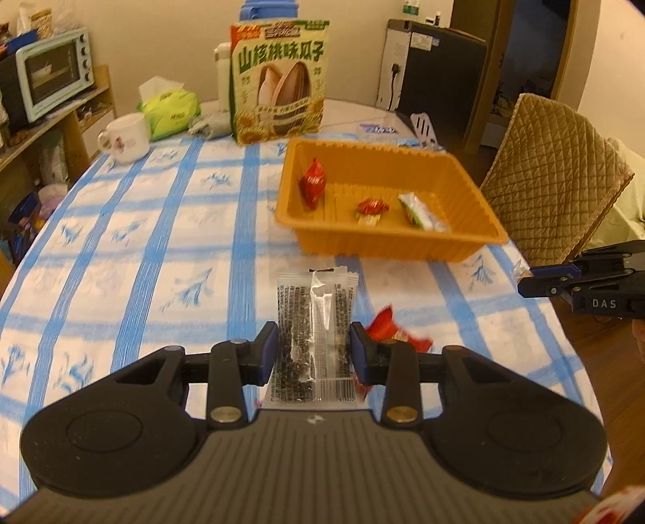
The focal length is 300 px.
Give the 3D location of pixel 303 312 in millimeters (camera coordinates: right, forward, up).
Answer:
(-6, 148, -29)

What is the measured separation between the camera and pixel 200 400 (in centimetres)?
22.2

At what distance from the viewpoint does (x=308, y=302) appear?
0.495 feet

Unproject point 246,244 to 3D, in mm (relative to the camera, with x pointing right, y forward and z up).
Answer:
(-84, 361, 13)

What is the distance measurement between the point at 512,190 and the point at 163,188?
3.027 feet

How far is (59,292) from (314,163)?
398 millimetres

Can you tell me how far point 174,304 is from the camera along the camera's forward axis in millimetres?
290

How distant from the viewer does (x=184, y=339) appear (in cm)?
26.3

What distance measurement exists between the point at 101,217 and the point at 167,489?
472 millimetres

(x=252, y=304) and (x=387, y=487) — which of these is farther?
(x=252, y=304)

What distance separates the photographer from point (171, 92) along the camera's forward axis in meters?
0.566

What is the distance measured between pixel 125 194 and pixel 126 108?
1.044 metres

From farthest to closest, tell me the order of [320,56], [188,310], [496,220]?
[320,56]
[496,220]
[188,310]

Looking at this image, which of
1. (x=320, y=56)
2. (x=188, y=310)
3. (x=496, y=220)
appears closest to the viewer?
(x=188, y=310)

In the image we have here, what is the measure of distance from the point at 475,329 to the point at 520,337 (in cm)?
6.6

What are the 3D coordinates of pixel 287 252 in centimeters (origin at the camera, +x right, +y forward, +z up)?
(-3.2, 35.5, 0.3)

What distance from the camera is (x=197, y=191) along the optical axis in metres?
0.437

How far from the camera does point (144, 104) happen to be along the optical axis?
1.767 ft

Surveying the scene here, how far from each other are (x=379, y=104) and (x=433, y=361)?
4.251 feet

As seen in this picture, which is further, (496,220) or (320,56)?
(320,56)

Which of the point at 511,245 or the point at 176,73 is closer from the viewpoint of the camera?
the point at 511,245

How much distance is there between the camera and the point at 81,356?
0.749 ft

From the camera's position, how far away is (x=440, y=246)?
1.092 feet
